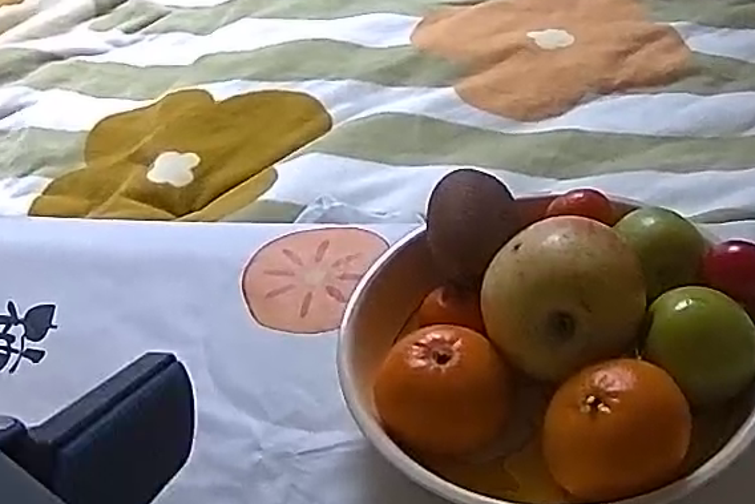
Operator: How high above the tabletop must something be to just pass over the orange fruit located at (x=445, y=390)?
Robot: 2 in
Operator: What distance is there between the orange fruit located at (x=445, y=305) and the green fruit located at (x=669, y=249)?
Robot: 4 in
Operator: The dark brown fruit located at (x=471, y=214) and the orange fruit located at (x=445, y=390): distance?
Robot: 4 in
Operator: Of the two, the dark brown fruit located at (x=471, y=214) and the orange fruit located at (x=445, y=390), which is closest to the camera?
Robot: the orange fruit
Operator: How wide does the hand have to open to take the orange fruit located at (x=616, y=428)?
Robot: 2 in
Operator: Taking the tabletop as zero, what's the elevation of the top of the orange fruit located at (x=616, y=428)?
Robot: 2 in
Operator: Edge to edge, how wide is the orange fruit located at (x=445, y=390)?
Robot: 2 in
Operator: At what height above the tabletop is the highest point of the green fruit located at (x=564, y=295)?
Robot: 3 in
